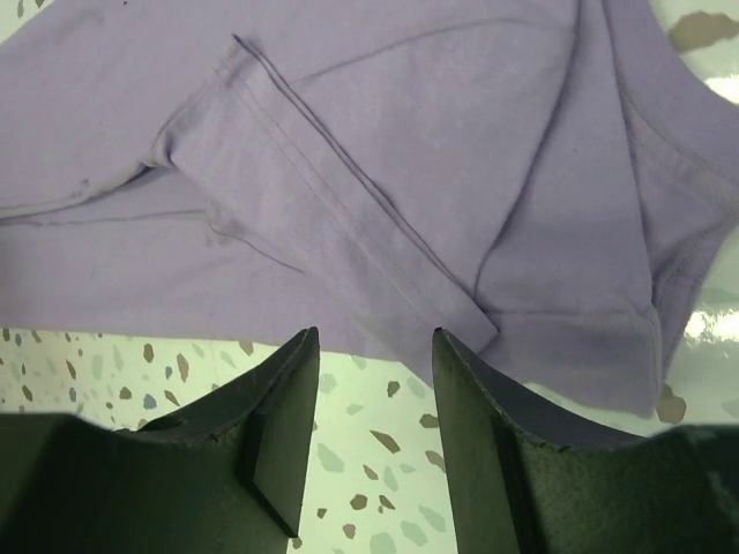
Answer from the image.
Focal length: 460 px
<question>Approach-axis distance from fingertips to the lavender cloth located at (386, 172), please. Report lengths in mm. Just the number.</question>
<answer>93</answer>
